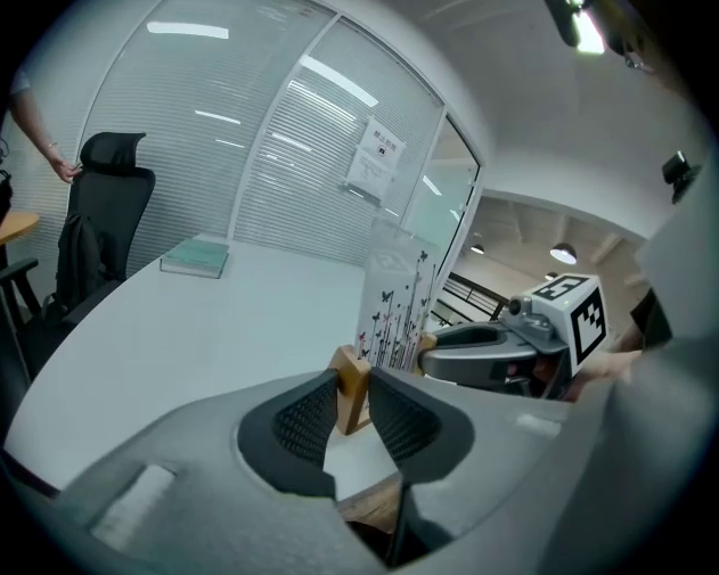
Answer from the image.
Which is nearer in depth, the spot at 304,315 or the spot at 492,286?
Answer: The spot at 304,315
What's the camera depth reading for the spot at 218,205, in inches?
Answer: 26.1 inches
Is it the spot at 419,192 or the spot at 343,430 that's closer to the camera?
Answer: The spot at 343,430
